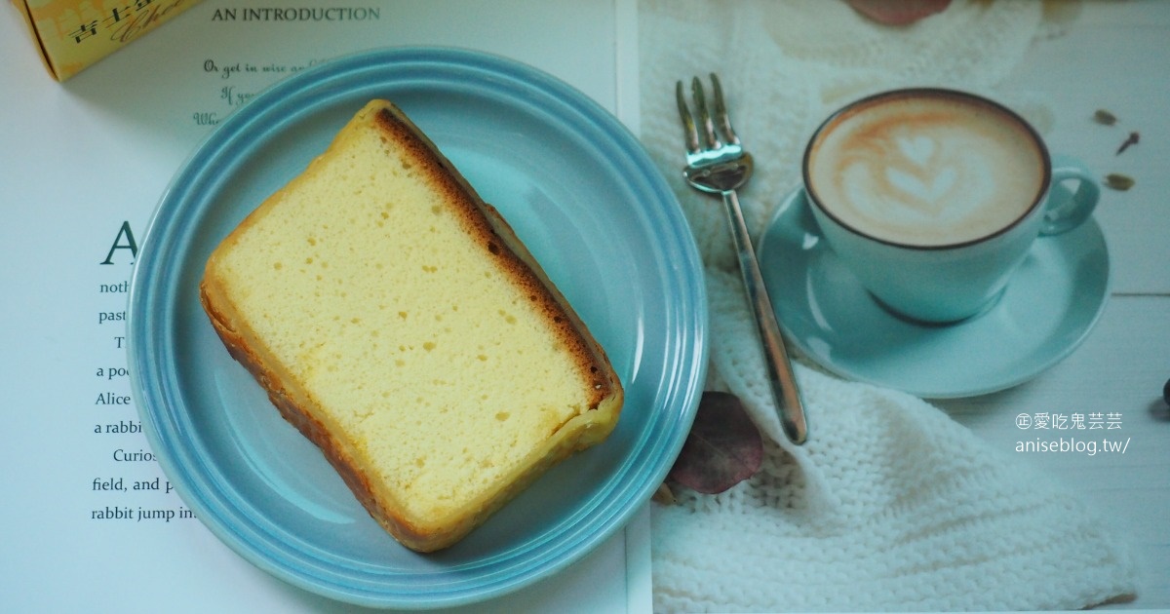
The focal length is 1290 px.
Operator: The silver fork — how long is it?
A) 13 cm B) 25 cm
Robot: A
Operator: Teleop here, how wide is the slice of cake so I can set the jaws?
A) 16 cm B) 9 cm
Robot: B
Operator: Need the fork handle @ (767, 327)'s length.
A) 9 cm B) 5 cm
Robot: A
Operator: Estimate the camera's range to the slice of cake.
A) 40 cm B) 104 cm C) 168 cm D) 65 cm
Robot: A
